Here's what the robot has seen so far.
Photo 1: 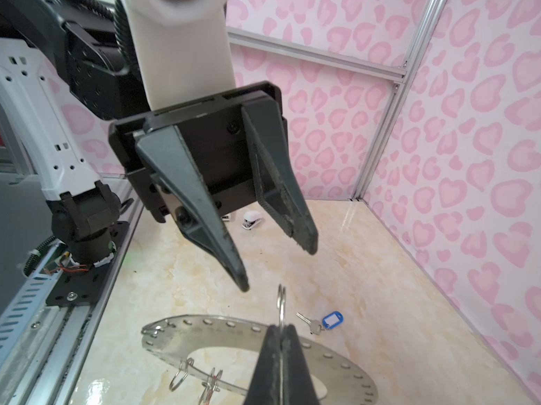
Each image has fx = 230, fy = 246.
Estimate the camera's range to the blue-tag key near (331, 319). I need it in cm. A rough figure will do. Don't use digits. Forty-four centimetres
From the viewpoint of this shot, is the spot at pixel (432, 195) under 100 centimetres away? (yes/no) Yes
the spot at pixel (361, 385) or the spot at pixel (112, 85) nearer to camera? The spot at pixel (361, 385)
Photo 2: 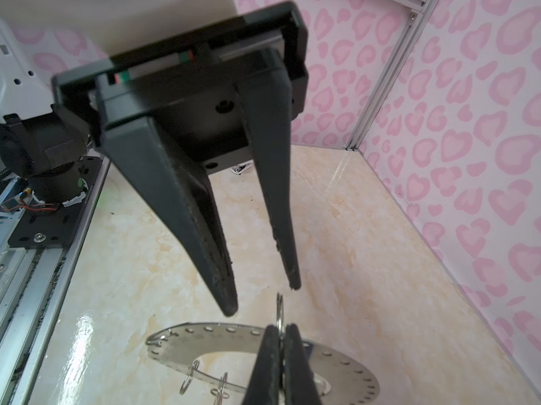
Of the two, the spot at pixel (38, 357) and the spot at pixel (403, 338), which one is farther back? The spot at pixel (403, 338)
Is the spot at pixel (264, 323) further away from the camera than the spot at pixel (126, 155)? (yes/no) Yes
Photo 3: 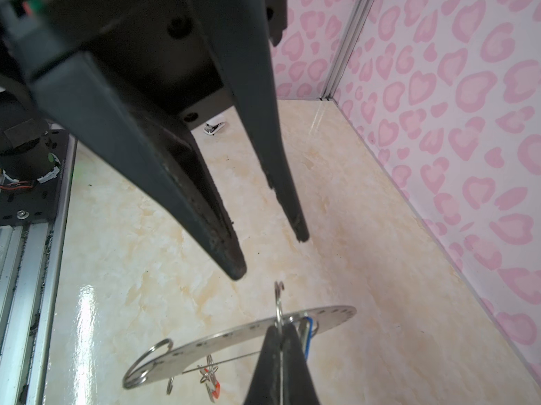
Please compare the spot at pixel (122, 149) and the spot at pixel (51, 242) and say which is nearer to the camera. The spot at pixel (122, 149)
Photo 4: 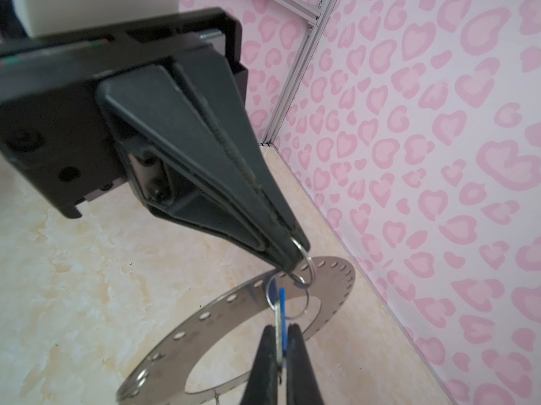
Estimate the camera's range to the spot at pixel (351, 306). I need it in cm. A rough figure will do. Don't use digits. Fifty-two centimetres
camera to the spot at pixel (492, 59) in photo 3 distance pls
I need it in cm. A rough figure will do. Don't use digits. Forty-three centimetres
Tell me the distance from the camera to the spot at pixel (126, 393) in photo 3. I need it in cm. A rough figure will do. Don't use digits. Twenty-eight centimetres
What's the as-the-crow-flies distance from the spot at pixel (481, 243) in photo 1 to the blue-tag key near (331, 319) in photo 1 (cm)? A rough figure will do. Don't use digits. Thirty-eight centimetres
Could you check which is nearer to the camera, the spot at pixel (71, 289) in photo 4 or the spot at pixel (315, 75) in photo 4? The spot at pixel (71, 289) in photo 4
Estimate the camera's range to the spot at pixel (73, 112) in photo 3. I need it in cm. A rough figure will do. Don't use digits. Seven centimetres
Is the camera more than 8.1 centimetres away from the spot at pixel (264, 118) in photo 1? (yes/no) Yes
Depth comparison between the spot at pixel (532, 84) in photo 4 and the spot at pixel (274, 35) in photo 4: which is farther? The spot at pixel (274, 35) in photo 4
